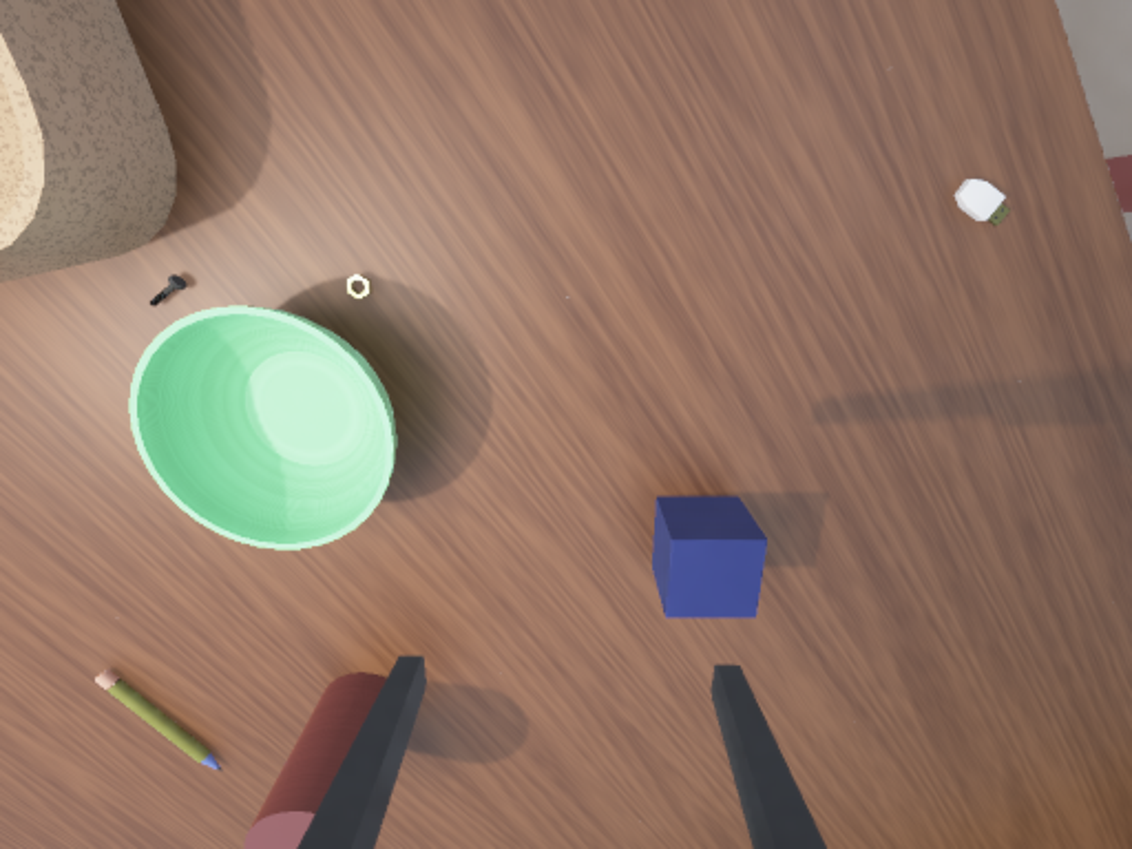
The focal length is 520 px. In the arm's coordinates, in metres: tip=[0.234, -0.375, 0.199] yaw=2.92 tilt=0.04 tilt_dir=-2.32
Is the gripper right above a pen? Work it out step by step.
Pen: at (155, 717)
Where the gripper would land: (567, 444)
Error right in the image ≈ -0.254 m
Error up in the image ≈ -0.186 m
Image right, in the arm's axes = (cos(yaw), sin(yaw)) = (cos(2.92), sin(2.92)) = (-0.976, 0.220)
Image up, in the arm's axes = (-sin(yaw), cos(yaw)) = (-0.220, -0.976)
Move = error right × image right + error up × image up = -0.254 × (-0.976, 0.220) + (-0.186) × (-0.220, -0.976) = (0.289, 0.126) m
New position = tip + move = (0.234, -0.375) + (0.289, 0.126) = (0.523, -0.249) m
Length of the move = √(0.289² + 0.126²) = 0.315 m
Lined up (within 0.02 m)? 0.315 ≥ 0.02, so no
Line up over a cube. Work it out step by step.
Cube: at (708, 558)
Where the gripper would land: (567, 444)
Error right in the image ≈ 0.066 m
Error up in the image ≈ -0.038 m
Image right, in the arm's axes = (cos(yaw), sin(yaw)) = (cos(2.92), sin(2.92)) = (-0.976, 0.220)
Image up, in the arm's axes = (-sin(yaw), cos(yaw)) = (-0.220, -0.976)
Move = error right × image right + error up × image up = 0.066 × (-0.976, 0.220) + (-0.038) × (-0.220, -0.976) = (-0.056, 0.052) m
New position = tip + move = (0.234, -0.375) + (-0.056, 0.052) = (0.178, -0.323) m
Length of the move = √((-0.056)² + 0.052²) = 0.076 m
Already lined up (within 0.02 m)? 0.076 ≥ 0.02, so no
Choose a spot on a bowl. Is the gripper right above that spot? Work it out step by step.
Bowl: at (264, 425)
Where the gripper would land: (567, 444)
Error right in the image ≈ -0.154 m
Error up in the image ≈ 0.008 m
Image right, in the arm's axes = (cos(yaw), sin(yaw)) = (cos(2.92), sin(2.92)) = (-0.976, 0.220)
Image up, in the arm's axes = (-sin(yaw), cos(yaw)) = (-0.220, -0.976)
Move = error right × image right + error up × image up = -0.154 × (-0.976, 0.220) + 0.008 × (-0.220, -0.976) = (0.149, -0.042) m
New position = tip + move = (0.234, -0.375) + (0.149, -0.042) = (0.383, -0.417) m
Length of the move = √(0.149² + (-0.042)²) = 0.155 m
Lined up (within 0.02 m)? 0.155 ≥ 0.02, so no
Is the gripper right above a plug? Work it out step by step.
Plug: at (982, 202)
Where the gripper would land: (567, 444)
Error right in the image ≈ 0.179 m
Error up in the image ≈ 0.119 m
Image right, in the arm's axes = (cos(yaw), sin(yaw)) = (cos(2.92), sin(2.92)) = (-0.976, 0.220)
Image up, in the arm's axes = (-sin(yaw), cos(yaw)) = (-0.220, -0.976)
Move = error right × image right + error up × image up = 0.179 × (-0.976, 0.220) + 0.119 × (-0.220, -0.976) = (-0.201, -0.077) m
New position = tip + move = (0.234, -0.375) + (-0.201, -0.077) = (0.033, -0.452) m
Length of the move = √((-0.201)² + (-0.077)²) = 0.215 m
Lined up (within 0.02 m)? 0.215 ≥ 0.02, so no
